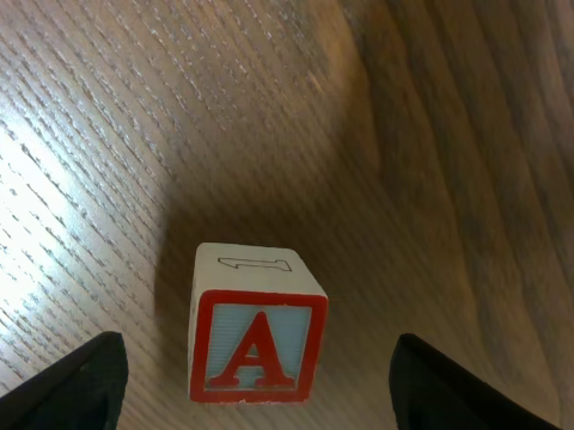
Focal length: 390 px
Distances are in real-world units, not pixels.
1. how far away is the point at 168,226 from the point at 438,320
9.8 centimetres.
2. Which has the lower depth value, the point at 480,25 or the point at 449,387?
The point at 449,387.
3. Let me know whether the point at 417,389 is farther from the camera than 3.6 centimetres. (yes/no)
Yes.
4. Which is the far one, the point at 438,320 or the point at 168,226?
The point at 438,320.
